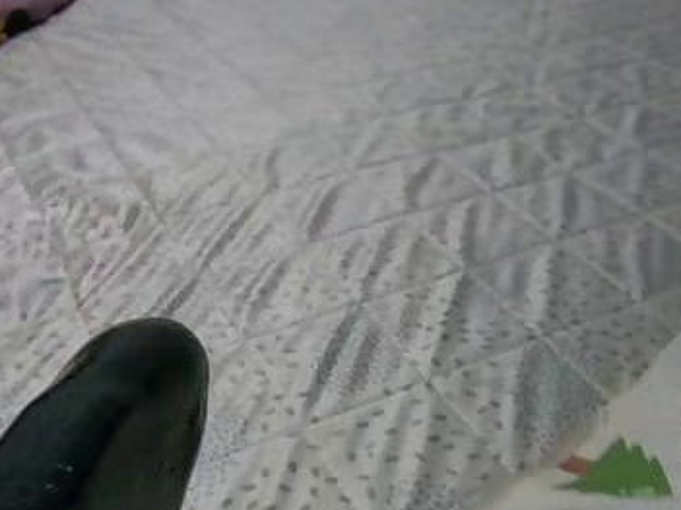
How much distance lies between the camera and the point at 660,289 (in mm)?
602

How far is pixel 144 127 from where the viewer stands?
34.19 inches

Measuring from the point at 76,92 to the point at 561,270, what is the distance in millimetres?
614

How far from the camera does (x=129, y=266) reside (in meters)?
0.660

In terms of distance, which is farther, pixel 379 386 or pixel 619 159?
pixel 619 159

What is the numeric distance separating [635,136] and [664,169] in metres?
0.070

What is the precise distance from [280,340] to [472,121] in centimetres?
39.2

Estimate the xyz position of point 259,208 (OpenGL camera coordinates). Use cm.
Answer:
(-7.2, 4.0, -72.1)

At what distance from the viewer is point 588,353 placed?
1.795 ft

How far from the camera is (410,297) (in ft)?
1.991

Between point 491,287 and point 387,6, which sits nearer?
point 491,287

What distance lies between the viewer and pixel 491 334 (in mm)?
567

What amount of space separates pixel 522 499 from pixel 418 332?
0.251 metres

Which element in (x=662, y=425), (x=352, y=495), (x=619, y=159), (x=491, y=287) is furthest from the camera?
(x=619, y=159)

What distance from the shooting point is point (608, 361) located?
0.539m

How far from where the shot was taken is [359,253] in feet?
2.162

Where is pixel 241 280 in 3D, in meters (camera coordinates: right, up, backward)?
(-0.077, -0.021, -0.634)

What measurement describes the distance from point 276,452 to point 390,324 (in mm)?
142

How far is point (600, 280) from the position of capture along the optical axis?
61.4cm

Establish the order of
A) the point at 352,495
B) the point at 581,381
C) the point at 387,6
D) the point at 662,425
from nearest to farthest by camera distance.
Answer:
the point at 662,425 < the point at 352,495 < the point at 581,381 < the point at 387,6

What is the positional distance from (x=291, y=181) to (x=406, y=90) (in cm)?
23.0

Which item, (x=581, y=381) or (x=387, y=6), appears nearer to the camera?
(x=581, y=381)

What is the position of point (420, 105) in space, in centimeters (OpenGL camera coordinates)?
(8.9, 16.4, -88.1)
